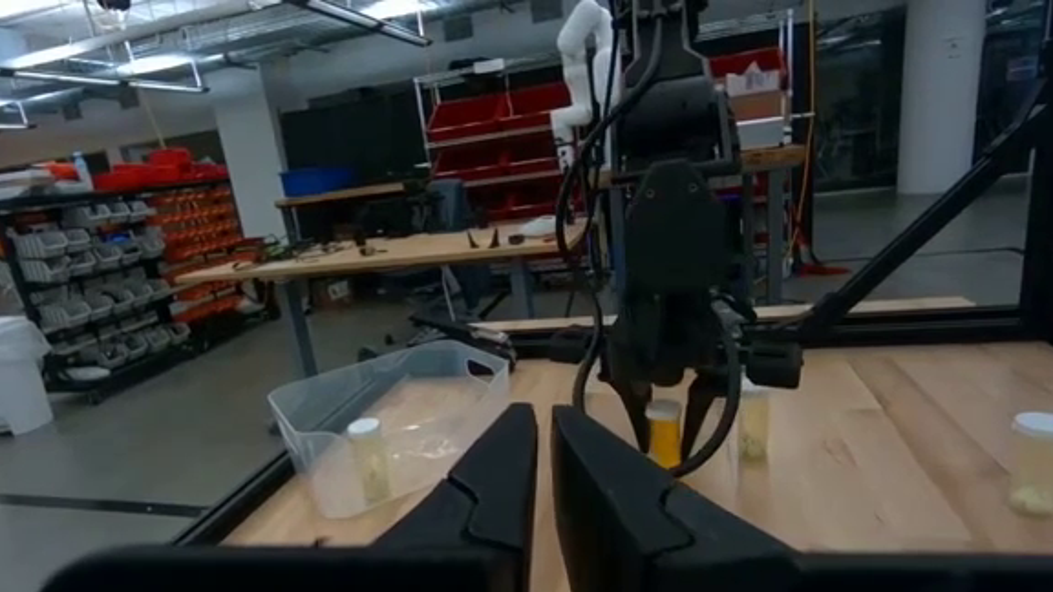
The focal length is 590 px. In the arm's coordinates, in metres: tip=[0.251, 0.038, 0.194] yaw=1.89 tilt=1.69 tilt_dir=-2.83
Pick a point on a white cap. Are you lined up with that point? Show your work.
White cap: pixel (1044, 426)
Where the gripper would land, going straight down: below the picture
Error right in the picture ≈ 0.313 m
Error up in the picture ≈ 0.240 m
Picture right, in the arm's axes = (cos(yaw), sin(yaw)) = (cos(1.89), sin(1.89)) = (-0.314, 0.949)
Picture up, in the arm's axes = (-sin(yaw), cos(yaw)) = (-0.949, -0.314)
Move = error right · picture right + error up · picture up = 0.313 · (-0.314, 0.949) + 0.240 · (-0.949, -0.314) = (-0.326, 0.222) m
New position = tip + move = (0.251, 0.038) + (-0.326, 0.222) = (-0.075, 0.260) m
Length of the move = √((-0.326)² + 0.222²) = 0.394 m
Lined up (within 0.02 m)? 0.394 ≥ 0.02, so no
